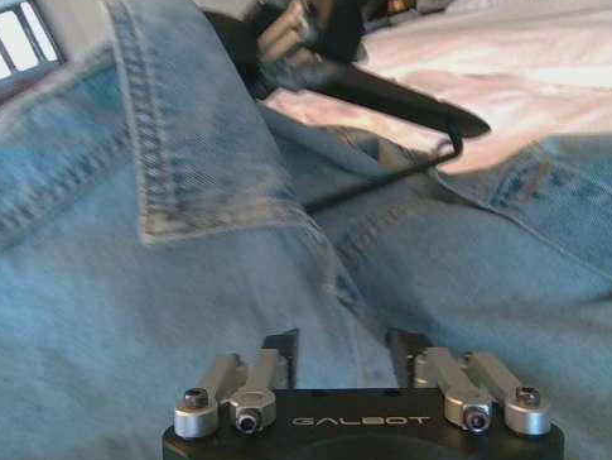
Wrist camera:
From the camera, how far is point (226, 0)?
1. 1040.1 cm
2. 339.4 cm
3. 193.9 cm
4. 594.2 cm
2
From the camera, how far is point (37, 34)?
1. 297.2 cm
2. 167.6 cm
1
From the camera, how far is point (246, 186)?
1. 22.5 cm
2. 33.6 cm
1
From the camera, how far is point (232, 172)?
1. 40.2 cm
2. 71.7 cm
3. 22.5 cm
3
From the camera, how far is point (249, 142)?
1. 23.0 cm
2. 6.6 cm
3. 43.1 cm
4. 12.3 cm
1
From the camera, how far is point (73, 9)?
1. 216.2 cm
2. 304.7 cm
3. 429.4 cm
2
